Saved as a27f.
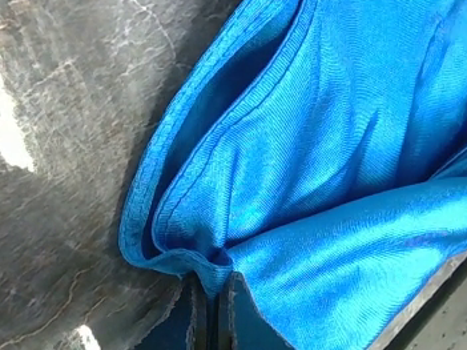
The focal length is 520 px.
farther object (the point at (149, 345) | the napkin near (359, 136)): The napkin near (359, 136).
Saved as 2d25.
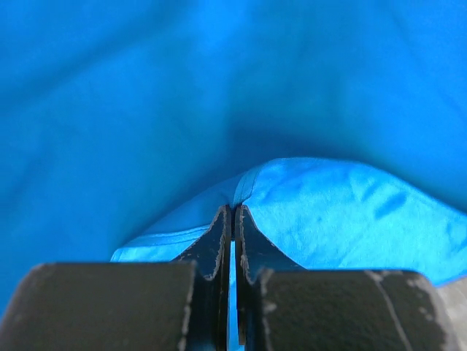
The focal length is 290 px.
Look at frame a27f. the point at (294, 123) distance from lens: 163 mm.
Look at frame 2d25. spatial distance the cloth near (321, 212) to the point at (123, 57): 181 mm.
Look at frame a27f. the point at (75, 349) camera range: 128 mm.
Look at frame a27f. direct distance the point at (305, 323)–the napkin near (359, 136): 71 mm.
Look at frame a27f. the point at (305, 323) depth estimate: 182 mm.
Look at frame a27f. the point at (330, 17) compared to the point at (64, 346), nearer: The point at (64, 346).
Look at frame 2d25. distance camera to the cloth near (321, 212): 211 mm.
